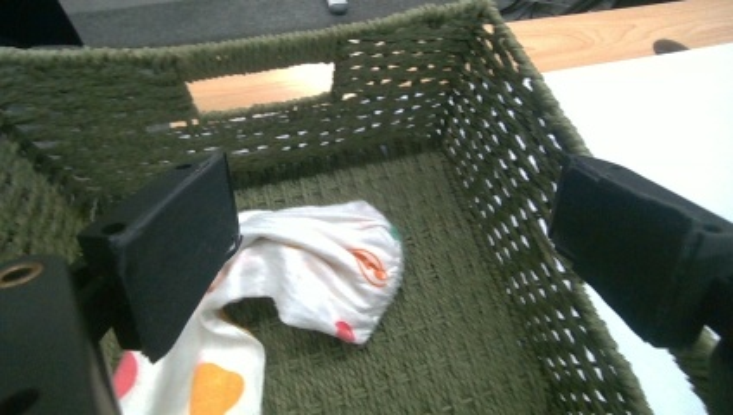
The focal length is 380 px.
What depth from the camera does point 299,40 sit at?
0.617 feet

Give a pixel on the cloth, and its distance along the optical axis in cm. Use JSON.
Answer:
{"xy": [320, 268], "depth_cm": 19.5}

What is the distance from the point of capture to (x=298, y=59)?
7.73 inches

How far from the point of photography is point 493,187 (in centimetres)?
23.2

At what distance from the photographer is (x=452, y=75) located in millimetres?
246

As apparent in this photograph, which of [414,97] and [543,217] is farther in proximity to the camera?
[414,97]

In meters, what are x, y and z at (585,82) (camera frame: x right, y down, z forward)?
(0.214, -0.123, 0.365)

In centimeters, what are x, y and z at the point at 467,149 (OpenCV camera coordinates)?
(6.9, -4.0, 25.6)

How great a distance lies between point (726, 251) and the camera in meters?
0.060

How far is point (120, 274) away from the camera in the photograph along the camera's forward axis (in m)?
0.061

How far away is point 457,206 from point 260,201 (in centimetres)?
14.0

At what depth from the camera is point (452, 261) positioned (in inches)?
9.89

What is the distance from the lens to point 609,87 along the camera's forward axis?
1.198ft

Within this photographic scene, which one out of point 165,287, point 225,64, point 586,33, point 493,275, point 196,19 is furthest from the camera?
point 196,19

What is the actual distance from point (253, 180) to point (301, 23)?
128.0 cm

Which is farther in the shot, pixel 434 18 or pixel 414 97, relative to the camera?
pixel 414 97

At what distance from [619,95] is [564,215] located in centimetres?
35.4

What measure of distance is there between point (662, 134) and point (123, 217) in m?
0.425
